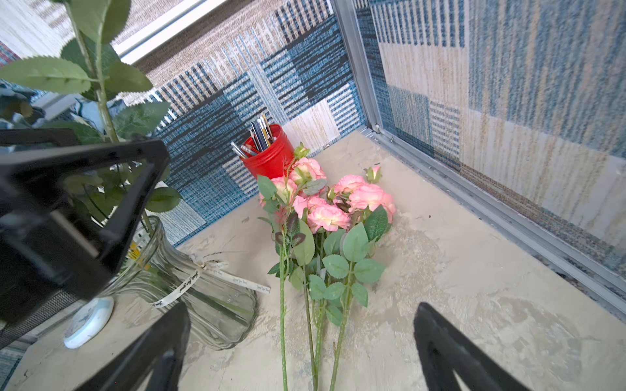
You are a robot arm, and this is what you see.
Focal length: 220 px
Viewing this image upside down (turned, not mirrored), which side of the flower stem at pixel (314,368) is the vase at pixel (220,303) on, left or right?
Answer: right
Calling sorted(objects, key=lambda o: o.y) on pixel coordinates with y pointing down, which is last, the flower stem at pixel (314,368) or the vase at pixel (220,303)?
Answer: the flower stem
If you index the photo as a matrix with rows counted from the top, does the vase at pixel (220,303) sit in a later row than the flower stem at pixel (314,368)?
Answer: no
